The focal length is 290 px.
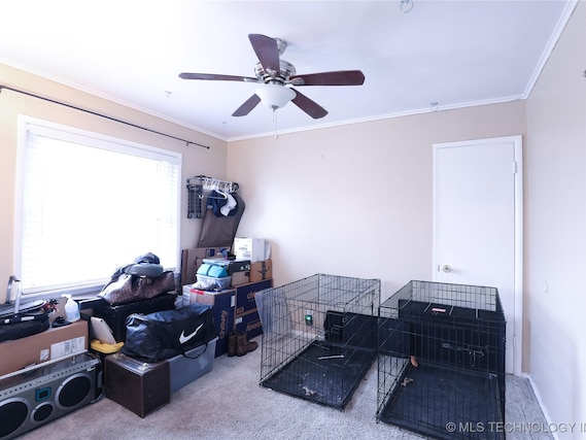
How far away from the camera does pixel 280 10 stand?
170 centimetres

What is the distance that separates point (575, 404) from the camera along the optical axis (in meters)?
1.54

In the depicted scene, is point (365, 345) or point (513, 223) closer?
point (513, 223)

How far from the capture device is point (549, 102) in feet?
6.53

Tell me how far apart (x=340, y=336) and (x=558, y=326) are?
1.88m

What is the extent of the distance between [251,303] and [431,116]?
2911 mm

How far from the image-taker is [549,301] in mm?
2000

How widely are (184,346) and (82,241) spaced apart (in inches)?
55.9

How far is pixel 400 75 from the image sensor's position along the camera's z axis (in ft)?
7.86

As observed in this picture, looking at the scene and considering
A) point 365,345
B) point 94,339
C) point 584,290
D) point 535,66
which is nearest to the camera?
point 584,290

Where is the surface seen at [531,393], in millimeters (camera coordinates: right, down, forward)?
(2007, 1452, 2382)

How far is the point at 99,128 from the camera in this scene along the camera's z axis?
9.56 feet

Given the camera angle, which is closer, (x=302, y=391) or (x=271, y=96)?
(x=271, y=96)

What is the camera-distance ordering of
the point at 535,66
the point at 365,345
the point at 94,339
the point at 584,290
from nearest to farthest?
the point at 584,290, the point at 535,66, the point at 94,339, the point at 365,345

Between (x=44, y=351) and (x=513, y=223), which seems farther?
(x=513, y=223)

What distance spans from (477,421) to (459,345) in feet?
1.89

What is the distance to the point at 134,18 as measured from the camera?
182 centimetres

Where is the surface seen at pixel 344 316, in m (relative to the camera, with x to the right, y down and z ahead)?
(0.53, 0.99, 3.00)

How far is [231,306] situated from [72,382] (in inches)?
56.5

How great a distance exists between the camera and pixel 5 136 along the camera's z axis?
237cm

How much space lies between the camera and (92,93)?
284 cm

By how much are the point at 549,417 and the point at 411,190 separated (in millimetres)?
2110

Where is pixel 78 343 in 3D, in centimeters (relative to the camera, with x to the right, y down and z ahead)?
(-170, 99, 242)
